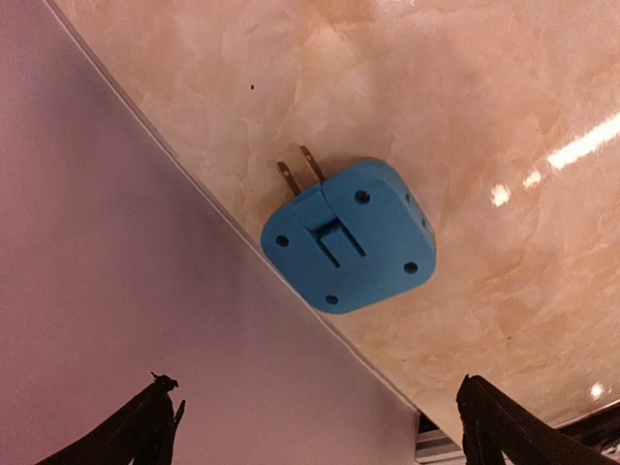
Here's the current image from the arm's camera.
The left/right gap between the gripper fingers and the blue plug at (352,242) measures 1.6 centimeters to the right.
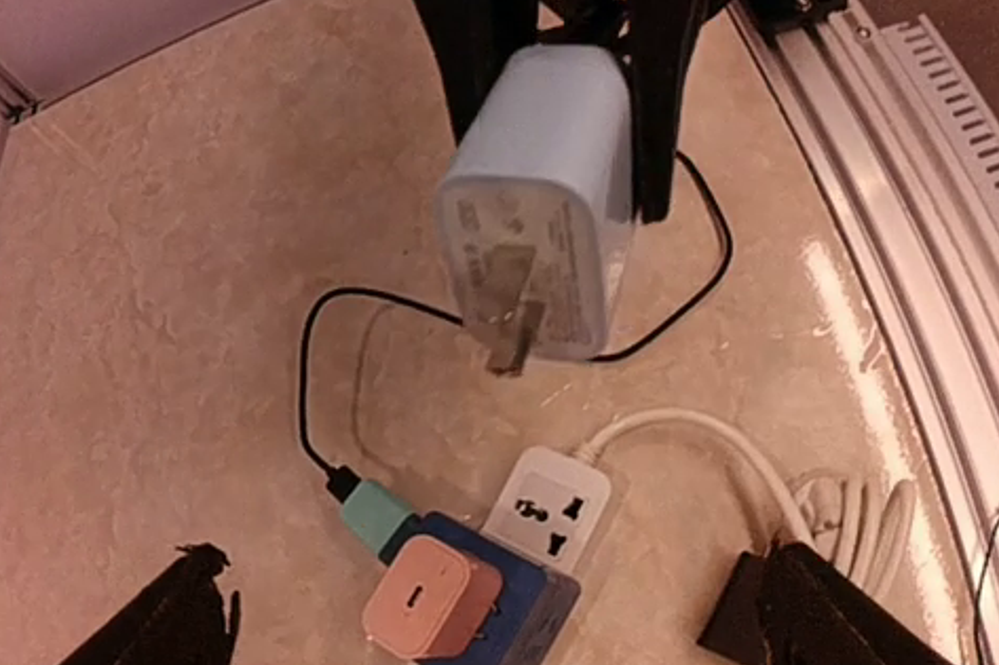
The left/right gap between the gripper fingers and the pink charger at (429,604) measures 1.8 centimeters to the left.
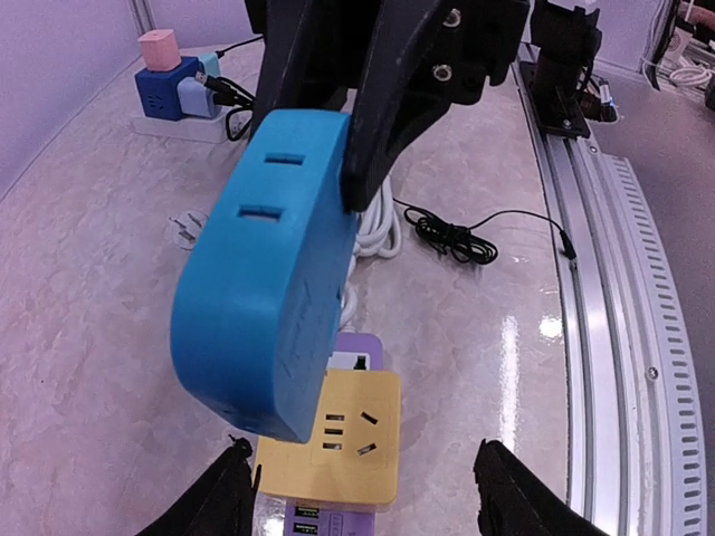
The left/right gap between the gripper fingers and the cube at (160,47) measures 21.3 centimeters to the left.
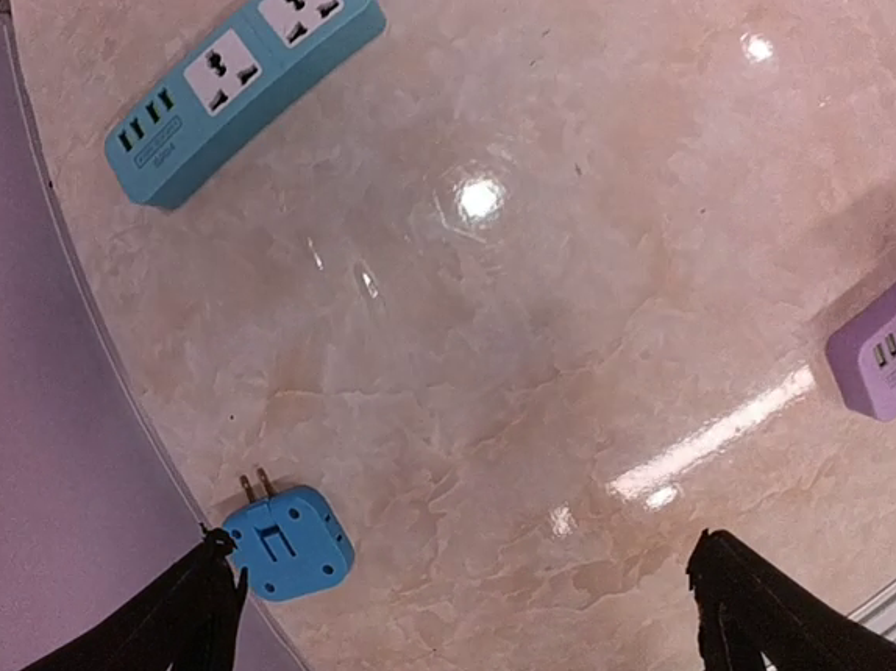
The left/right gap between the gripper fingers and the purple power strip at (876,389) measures 20.9 centimeters to the right.
